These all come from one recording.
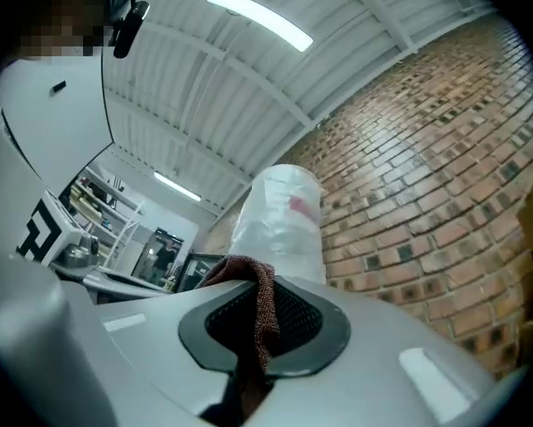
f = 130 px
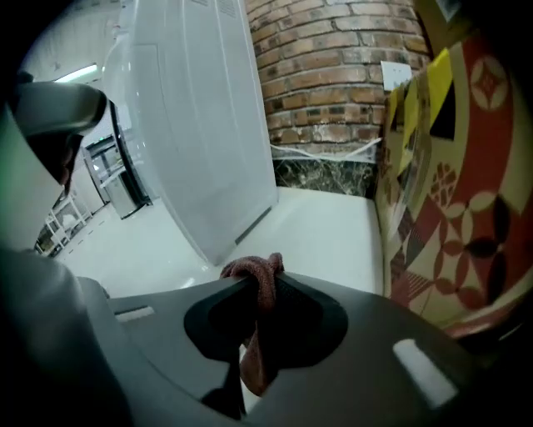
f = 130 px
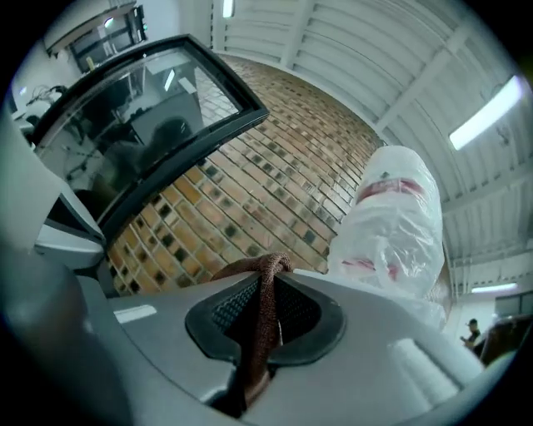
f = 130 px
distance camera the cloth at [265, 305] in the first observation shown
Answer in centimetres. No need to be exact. 9
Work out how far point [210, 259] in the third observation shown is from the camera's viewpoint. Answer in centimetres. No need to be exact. 39
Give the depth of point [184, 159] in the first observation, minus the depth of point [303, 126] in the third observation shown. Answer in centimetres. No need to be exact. 181
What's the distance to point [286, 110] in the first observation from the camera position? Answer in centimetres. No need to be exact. 155
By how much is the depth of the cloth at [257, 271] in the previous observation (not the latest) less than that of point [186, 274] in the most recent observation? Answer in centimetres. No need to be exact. 26
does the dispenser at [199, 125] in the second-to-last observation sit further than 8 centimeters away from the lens Yes
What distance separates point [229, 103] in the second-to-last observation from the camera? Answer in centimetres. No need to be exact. 20
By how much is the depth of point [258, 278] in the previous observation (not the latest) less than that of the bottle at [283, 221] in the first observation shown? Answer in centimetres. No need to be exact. 23
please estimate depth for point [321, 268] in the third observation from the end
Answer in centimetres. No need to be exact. 31
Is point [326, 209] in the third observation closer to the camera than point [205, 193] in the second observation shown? No
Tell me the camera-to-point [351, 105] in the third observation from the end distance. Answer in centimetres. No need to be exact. 86
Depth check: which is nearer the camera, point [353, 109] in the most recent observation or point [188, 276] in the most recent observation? point [188, 276] in the most recent observation
